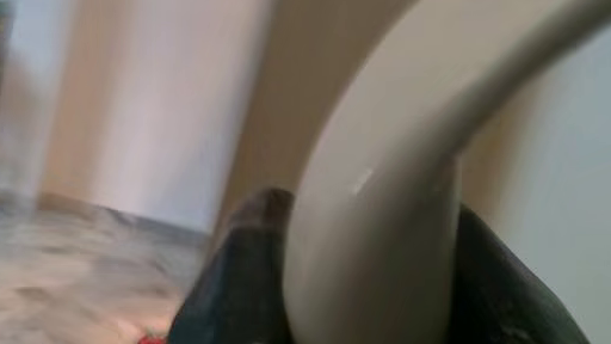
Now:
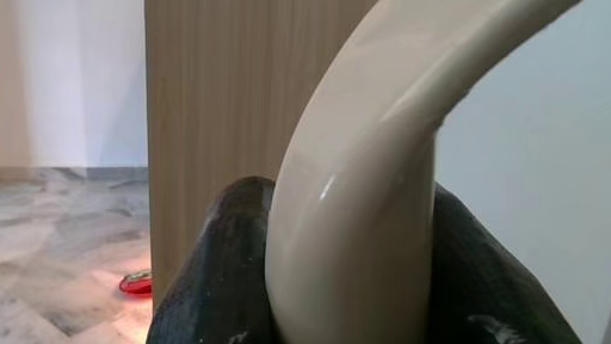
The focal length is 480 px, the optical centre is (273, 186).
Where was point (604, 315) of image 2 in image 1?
out of view
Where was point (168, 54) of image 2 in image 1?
[257, 141]
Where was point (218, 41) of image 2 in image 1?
[305, 139]
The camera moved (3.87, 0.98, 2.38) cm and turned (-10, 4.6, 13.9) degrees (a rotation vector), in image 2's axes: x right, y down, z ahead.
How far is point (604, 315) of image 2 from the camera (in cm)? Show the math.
In image 1: out of view, so can't triangulate
Depth by eye ≈ 45.4 cm
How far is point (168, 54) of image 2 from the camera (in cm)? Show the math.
In image 1: (257, 141)
Lens distortion: small
Corrected for the turn = (257, 141) rotated by (10, -4.6, -13.9) degrees = (196, 65)
Disparity in x = 196 - 168 = 28 px
Pixels from centre = 196 - 273 = -77 px
Depth = (focal length × move right - pixels from centre × move ahead) / disparity = (480 × 3.87 - (-77) × 2.38) / 28 = (1857.6 - (-183.26)) / 28 = 2040.86 / 28 = 72.9 cm
